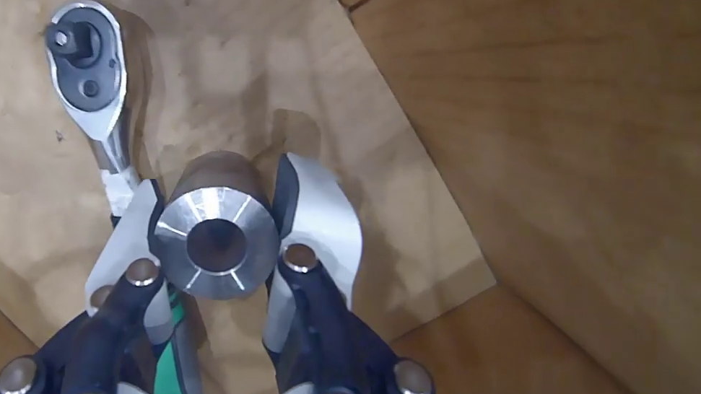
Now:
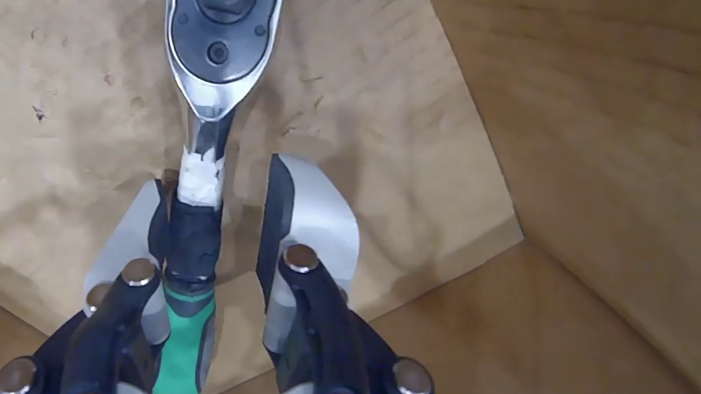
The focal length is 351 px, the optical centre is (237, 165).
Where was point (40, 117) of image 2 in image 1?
[60, 139]
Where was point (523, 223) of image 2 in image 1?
[493, 266]
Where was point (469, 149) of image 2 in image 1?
[424, 187]
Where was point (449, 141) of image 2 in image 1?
[403, 180]
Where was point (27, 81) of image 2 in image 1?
[54, 110]
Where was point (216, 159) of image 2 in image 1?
moved
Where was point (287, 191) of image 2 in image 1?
on the gripper
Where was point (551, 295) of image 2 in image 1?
[514, 334]
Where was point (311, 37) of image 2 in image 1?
[276, 85]
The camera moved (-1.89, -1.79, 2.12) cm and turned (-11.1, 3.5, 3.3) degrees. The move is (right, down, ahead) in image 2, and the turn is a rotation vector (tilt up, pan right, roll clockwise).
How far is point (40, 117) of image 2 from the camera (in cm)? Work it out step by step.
In image 1: (60, 139)
Lens distortion: small
With the camera's turn undone = (60, 139) rotated by (11.1, -3.5, -3.3) degrees = (23, 78)
Parallax in y = 78 - 117 = -39 px
Pixels from centre = 78 - 165 = -87 px
Depth = (focal length · move down - pixels from centre · move ahead) / parallax = (351 · (-1.79) - (-87) · 2.12) / (-39) = (-628.29 - (-184.44)) / (-39) = -443.85 / (-39) = 11.4 cm
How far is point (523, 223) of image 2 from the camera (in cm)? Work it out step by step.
In image 1: (493, 266)
Lens distortion: too large to triangulate
Depth by eye ≈ 15.0 cm
